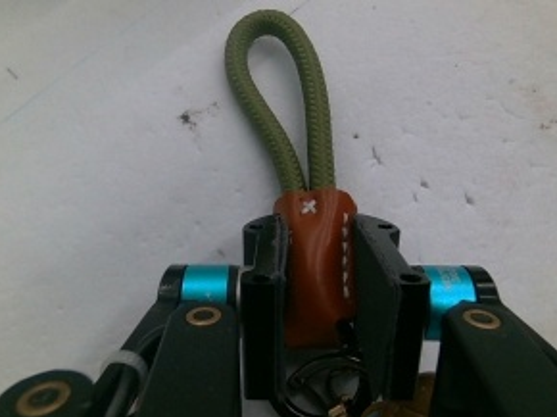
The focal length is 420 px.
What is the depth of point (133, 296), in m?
0.112
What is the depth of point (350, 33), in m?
0.143
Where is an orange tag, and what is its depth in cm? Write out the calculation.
Location: (317, 210)
Edges: (315, 191), (315, 346)
Apparent span = 346 − 191 = 155 px
Physical span ≈ 3.5 cm
Depth = focal length × physical span ÷ apparent span = 420 × 3.5 ÷ 155 = 9.5 cm
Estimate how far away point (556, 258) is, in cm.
12.1
